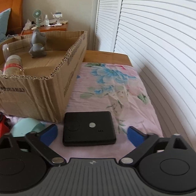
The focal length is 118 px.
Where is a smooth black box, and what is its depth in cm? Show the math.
Position in the image: (89, 128)
Endpoints: (63, 129), (114, 128)
Span in pixels = √((114 − 63)² + (129 − 128)²) = 51 px
Physical span ≈ 6.5 cm
Distance = focal length × physical span / span in pixels = 118 × 6.5 / 51 = 15.0 cm
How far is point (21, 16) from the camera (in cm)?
81.5
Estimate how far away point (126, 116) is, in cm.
16.9
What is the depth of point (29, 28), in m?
0.901
